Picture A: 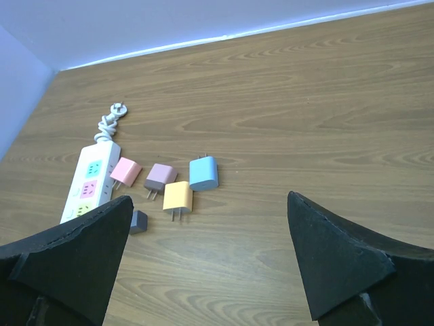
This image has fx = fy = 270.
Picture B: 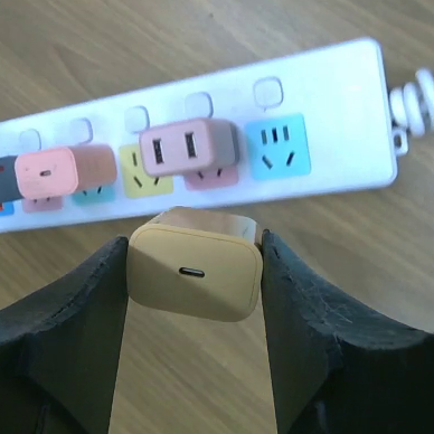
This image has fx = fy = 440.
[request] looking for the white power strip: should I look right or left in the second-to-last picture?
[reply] left
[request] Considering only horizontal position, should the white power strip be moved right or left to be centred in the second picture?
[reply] left
